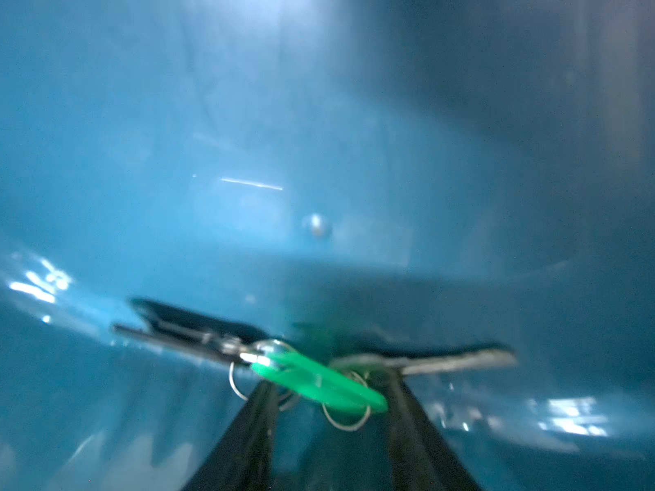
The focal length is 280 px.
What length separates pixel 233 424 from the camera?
2.91 inches

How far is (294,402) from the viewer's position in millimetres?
113

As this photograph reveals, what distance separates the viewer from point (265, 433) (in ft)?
0.269

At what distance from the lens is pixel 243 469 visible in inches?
2.55

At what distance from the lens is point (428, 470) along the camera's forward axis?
2.40 inches

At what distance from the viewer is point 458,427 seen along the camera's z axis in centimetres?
10.2

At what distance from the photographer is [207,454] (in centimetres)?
10.7

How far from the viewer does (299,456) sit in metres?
0.105

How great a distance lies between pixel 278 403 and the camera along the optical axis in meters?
0.114
